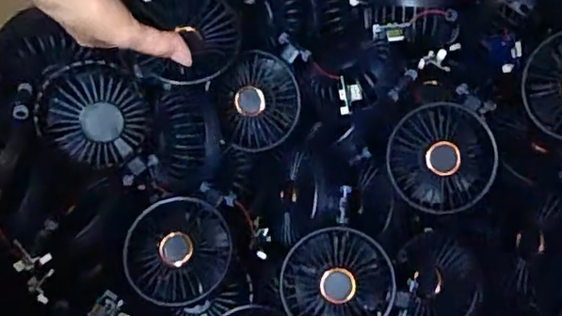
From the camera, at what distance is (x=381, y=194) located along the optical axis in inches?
21.67

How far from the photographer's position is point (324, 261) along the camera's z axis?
0.520 meters

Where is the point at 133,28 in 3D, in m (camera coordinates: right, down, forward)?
(-0.105, -0.092, 0.460)

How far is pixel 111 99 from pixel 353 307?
25.5 centimetres

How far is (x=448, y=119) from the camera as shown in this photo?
531 mm

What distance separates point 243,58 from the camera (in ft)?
1.770

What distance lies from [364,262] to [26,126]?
282mm

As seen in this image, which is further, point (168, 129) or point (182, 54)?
point (168, 129)

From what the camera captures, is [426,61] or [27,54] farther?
[426,61]

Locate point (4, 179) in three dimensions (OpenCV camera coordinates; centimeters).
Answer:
(-19.8, 1.5, 47.0)

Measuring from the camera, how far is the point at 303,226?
533 mm

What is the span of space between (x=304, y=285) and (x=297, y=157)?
11.1cm

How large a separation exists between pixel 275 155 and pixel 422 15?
0.619 ft

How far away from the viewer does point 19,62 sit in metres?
0.494

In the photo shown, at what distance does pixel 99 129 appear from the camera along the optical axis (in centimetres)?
50.1

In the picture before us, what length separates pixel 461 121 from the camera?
20.81 inches

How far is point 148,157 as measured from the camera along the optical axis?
546 millimetres

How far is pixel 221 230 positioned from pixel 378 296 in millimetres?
141

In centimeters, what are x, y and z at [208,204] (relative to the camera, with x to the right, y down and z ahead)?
(-6.0, 3.9, 53.7)

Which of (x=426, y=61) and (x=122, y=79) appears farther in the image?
(x=426, y=61)

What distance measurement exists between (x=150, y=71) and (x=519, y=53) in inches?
12.03
